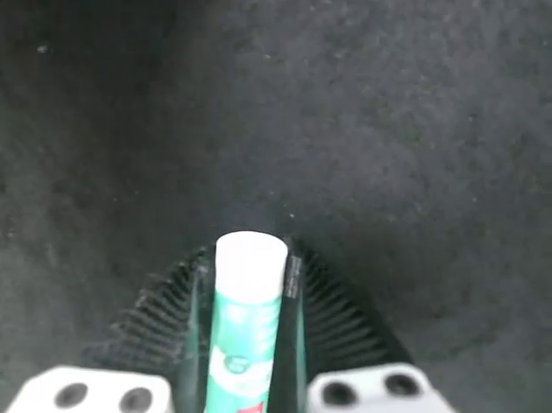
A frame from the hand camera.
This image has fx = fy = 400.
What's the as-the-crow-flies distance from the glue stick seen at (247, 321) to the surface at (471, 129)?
3.3in
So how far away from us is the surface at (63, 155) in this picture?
4.8in
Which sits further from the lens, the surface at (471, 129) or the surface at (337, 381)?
the surface at (471, 129)
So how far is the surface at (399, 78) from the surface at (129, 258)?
4.0in
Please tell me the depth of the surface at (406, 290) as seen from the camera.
5.1in
